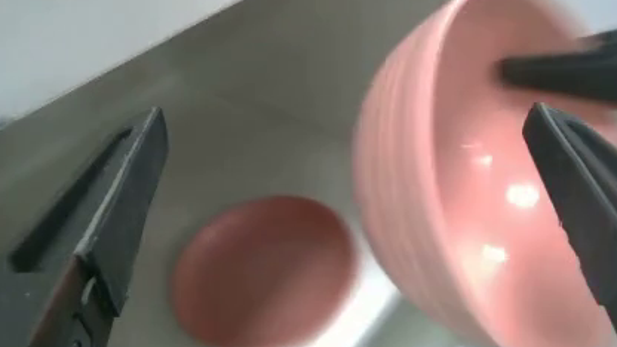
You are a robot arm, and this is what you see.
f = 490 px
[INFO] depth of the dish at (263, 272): 45.2 cm
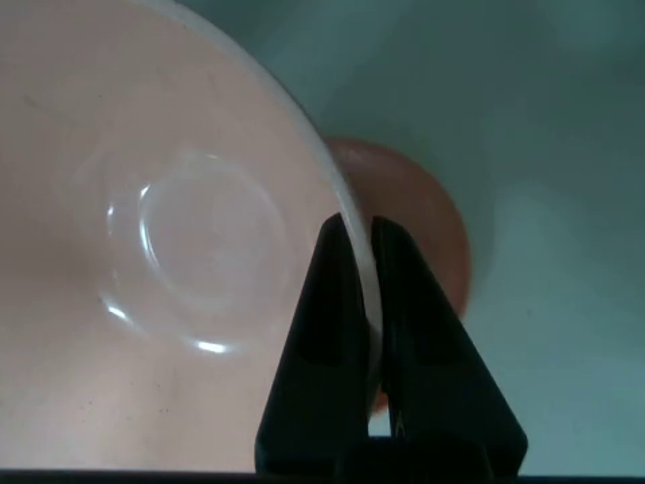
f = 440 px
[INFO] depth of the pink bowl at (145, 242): 17.5 cm
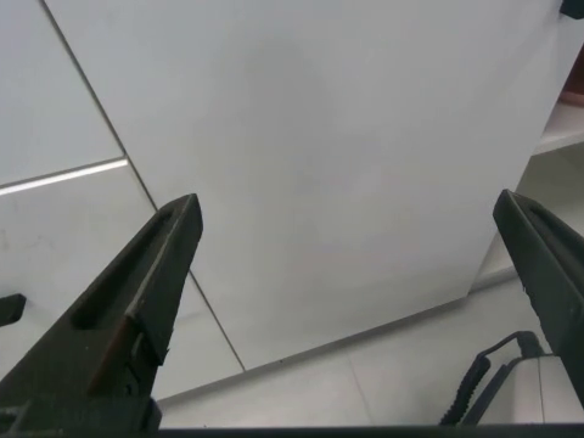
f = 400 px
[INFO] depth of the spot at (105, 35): 21.7 cm
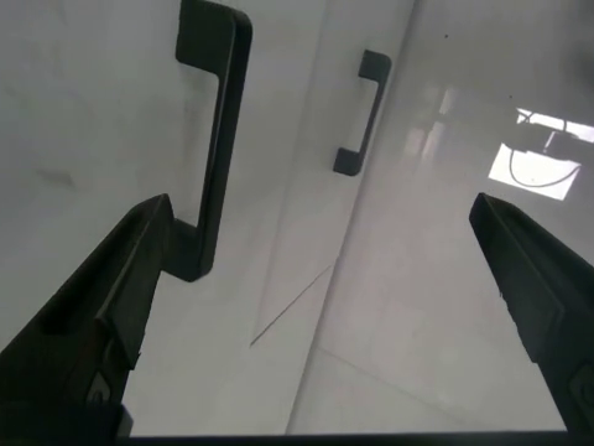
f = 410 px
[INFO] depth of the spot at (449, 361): 61.3 cm
